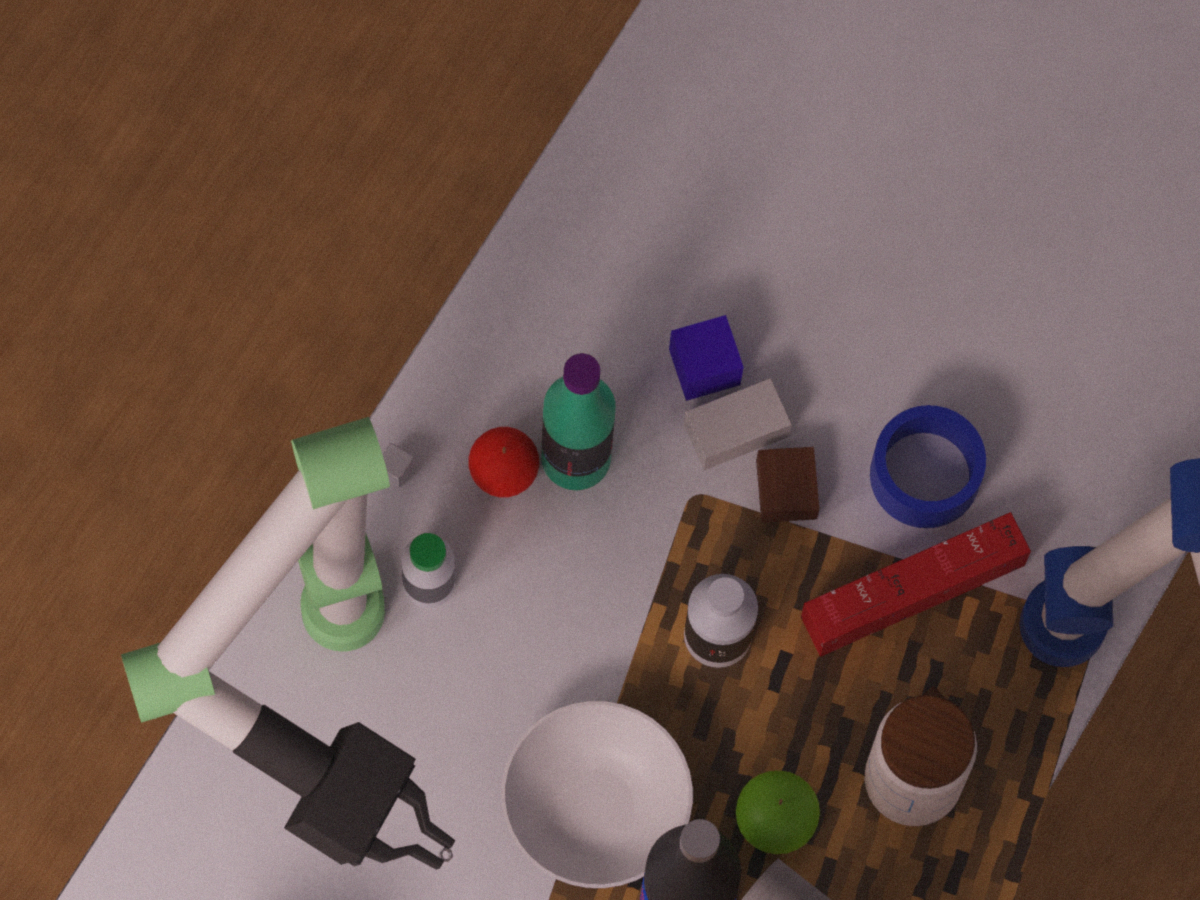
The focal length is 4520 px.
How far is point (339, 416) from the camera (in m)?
4.747
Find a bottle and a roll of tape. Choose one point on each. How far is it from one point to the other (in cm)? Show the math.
Bottle: pixel (428, 570), depth ≈ 374.1 cm
Roll of tape: pixel (941, 427), depth ≈ 386.1 cm
Difference across the image ≈ 45.0 cm
Depth difference = 386.1 − 374.1 = 12.0 cm
Distance = √(difference across the image² + depth difference²) = √(45.0² + 12.0²) = 46.6 cm
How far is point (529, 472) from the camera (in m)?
3.818
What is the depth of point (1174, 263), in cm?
393.7
